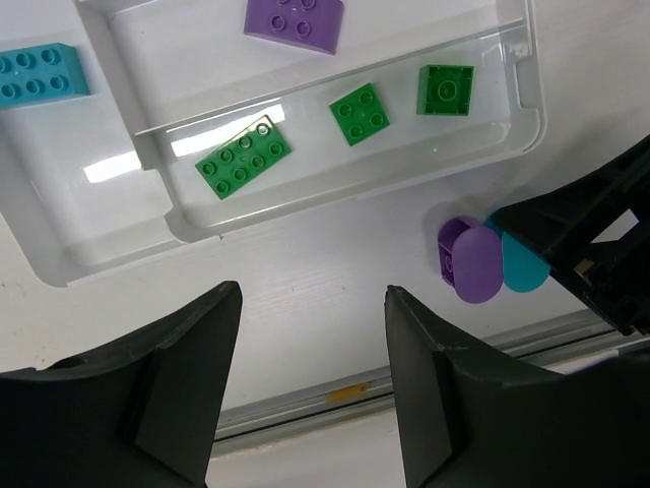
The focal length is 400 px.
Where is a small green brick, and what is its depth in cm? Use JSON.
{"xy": [260, 146], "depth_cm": 28.6}
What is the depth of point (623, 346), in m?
0.36
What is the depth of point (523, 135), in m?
0.28
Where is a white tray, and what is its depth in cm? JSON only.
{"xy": [105, 192], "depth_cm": 30.1}
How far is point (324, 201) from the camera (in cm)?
29.7
